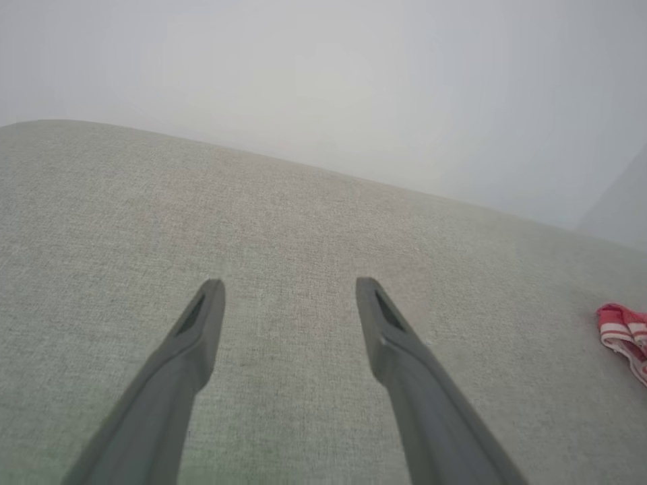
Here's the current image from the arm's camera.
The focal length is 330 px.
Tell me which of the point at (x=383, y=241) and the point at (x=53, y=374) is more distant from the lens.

the point at (x=383, y=241)

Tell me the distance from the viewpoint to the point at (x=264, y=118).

578 mm

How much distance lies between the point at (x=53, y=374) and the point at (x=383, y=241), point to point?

258 mm

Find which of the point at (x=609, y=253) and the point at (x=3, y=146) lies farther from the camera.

the point at (x=609, y=253)

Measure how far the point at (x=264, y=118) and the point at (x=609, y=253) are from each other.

546 mm

